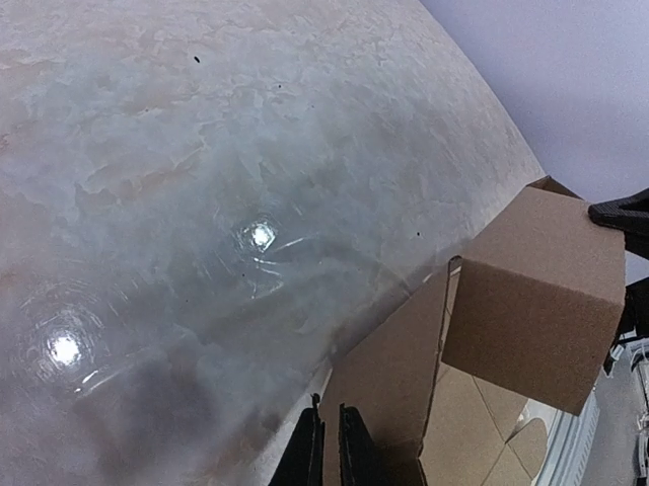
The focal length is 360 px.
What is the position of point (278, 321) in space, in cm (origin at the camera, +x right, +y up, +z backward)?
(-2.5, -4.1, -18.5)

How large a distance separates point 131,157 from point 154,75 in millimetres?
67

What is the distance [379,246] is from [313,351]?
9.2 cm

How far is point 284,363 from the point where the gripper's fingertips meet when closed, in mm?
87

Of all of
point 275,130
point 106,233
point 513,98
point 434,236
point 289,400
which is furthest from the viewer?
point 513,98

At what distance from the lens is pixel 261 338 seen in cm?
17.7

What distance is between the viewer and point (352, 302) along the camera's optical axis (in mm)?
217

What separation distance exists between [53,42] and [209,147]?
0.14 metres

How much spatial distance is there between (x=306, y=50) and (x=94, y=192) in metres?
0.23

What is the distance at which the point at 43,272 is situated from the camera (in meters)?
0.13

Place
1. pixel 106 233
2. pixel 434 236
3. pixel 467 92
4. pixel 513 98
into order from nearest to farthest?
pixel 106 233, pixel 434 236, pixel 467 92, pixel 513 98

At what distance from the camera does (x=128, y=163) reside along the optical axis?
169 millimetres

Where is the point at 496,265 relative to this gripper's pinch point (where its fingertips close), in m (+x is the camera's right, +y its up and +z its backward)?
(0.053, 0.044, -0.011)

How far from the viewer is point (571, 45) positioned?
0.47 m

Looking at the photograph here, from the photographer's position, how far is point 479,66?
61.7 cm

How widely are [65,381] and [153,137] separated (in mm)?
137

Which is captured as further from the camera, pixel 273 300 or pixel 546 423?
pixel 546 423

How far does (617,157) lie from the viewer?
0.50m

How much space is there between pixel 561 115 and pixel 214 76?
62.5 cm

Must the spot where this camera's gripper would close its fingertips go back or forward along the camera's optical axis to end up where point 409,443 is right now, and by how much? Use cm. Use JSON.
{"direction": "back", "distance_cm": 1.8}

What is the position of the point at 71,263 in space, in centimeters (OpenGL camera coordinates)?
(-11.7, -0.9, -13.6)

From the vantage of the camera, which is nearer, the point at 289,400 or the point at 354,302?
the point at 289,400

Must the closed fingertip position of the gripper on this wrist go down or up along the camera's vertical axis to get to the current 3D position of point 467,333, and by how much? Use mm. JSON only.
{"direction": "up", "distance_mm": 19}

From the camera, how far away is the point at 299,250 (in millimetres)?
209

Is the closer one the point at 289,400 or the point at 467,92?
the point at 289,400

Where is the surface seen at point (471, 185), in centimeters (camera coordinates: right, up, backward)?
(15.5, 6.2, -35.8)

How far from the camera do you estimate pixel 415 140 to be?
32.8 cm
